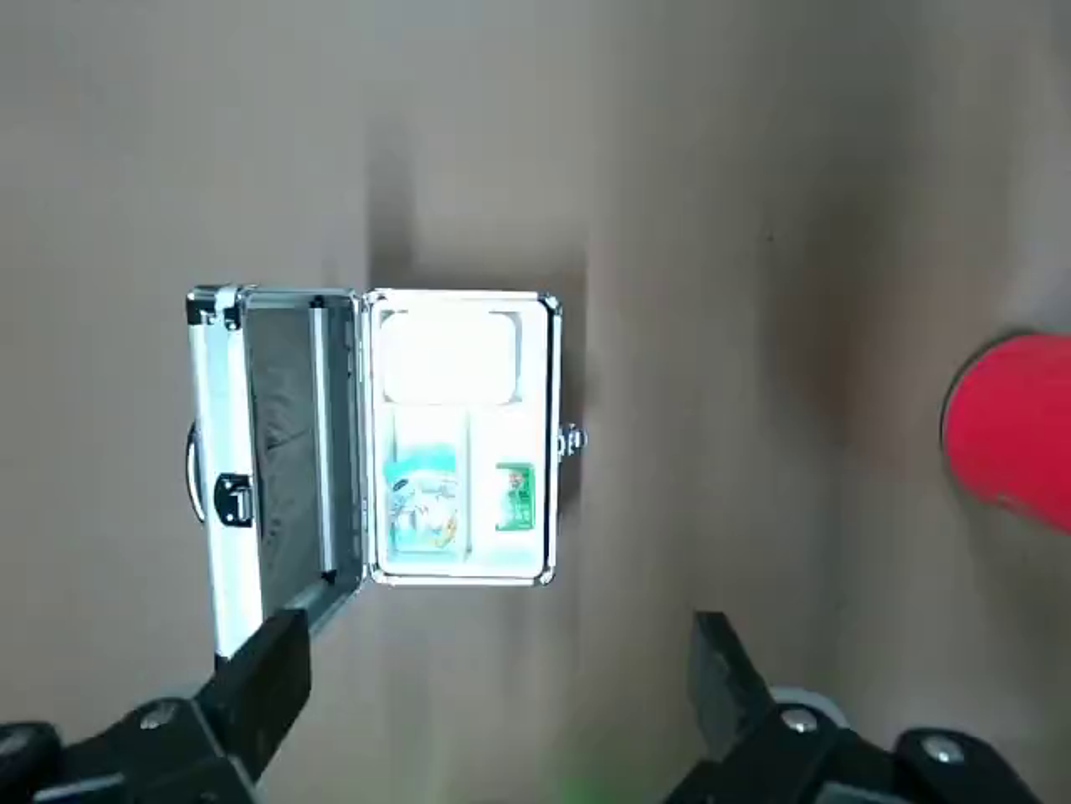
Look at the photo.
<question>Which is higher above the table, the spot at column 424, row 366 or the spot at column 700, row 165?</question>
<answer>The spot at column 424, row 366</answer>
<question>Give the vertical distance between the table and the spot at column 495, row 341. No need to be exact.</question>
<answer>Around 0.11 metres</answer>
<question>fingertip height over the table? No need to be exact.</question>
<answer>Around 0.51 metres</answer>
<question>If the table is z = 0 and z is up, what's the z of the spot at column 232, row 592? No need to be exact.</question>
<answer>Around 0.28 metres</answer>
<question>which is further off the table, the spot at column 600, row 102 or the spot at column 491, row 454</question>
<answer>The spot at column 491, row 454</answer>
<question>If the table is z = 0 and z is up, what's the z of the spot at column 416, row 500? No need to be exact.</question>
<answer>Around 0.09 metres</answer>
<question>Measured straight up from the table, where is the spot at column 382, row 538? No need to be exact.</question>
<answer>Around 0.11 metres</answer>
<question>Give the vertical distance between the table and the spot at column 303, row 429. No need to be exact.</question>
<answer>Around 0.16 metres</answer>
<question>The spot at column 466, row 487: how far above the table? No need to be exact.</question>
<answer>Around 0.09 metres</answer>
